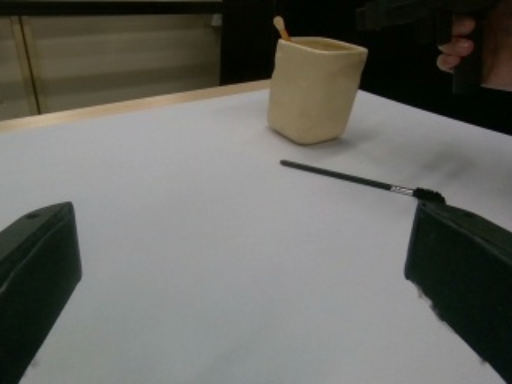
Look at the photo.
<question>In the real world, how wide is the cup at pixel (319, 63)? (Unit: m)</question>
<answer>Around 0.099 m, I'd say.</answer>
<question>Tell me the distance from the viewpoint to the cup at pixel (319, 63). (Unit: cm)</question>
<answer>I'd say 36.5 cm.</answer>
